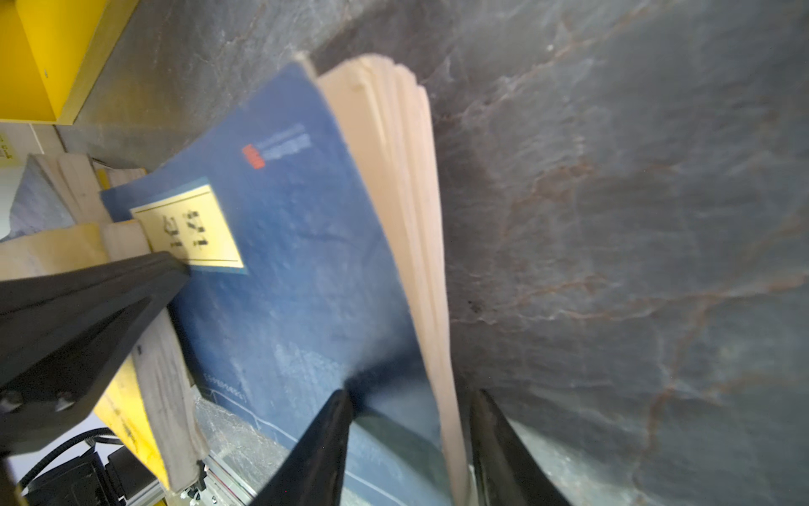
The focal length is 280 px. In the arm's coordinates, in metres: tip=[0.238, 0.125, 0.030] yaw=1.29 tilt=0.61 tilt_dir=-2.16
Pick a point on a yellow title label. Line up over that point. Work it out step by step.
Yellow title label: at (183, 224)
Going straight down, the gripper lands at: (404, 406)
Offset right in the image ≈ -0.104 m
Offset up in the image ≈ 0.048 m
Image right, in the arm's axes = (cos(yaw), sin(yaw)) = (cos(1.29), sin(1.29)) = (0.277, 0.961)
Image up, in the arm's axes = (-sin(yaw), cos(yaw)) = (-0.961, 0.277)
Move = offset right × image right + offset up × image up = -0.104 × (0.277, 0.961) + 0.048 × (-0.961, 0.277) = (-0.075, -0.087) m
Goal = tip + move = (0.238, 0.125) + (-0.075, -0.087) = (0.163, 0.038) m
Distance to move = √((-0.075)² + (-0.087)²) = 0.115 m
Lined up already (within 0.02 m)? 0.115 ≥ 0.02, so no
